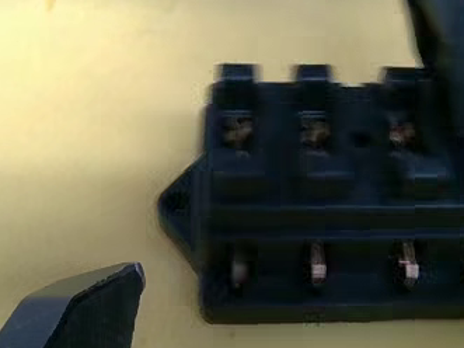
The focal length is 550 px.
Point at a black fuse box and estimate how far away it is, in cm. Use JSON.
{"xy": [331, 202], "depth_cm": 10.3}
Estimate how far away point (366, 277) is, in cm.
11.5
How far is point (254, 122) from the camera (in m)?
0.113
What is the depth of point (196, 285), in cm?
12.6
